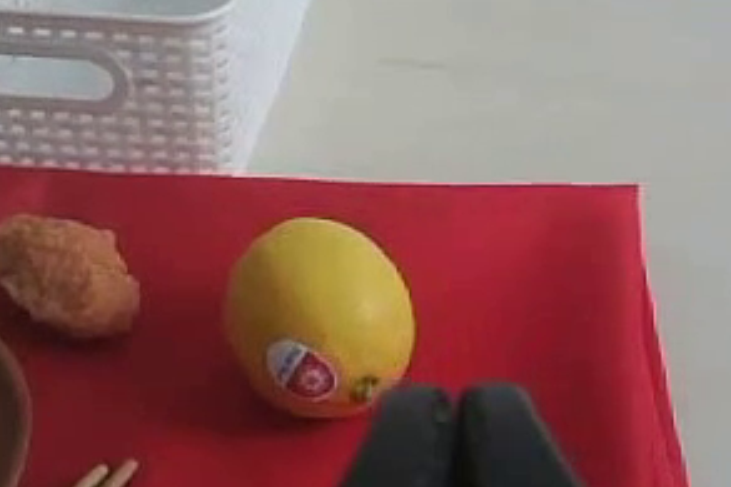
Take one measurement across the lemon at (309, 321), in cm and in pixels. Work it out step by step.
Real size ≈ 5.5 cm
Opposite edges: (243, 366), (394, 265)
Size in the image = √((394 − 243)² + (366 − 265)²) = 182 px
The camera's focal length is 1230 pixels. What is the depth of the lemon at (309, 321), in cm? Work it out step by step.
Distance = focal length × real size ÷ size in the image = 1230 × 5.5 ÷ 182 = 37.2 cm
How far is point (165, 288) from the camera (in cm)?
43.1
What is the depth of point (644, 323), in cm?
42.0
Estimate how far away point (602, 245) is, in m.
0.436
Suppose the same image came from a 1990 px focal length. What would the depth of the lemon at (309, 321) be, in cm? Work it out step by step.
Distance = focal length × real size ÷ size in the image = 1990 × 5.5 ÷ 182 = 60.1 cm
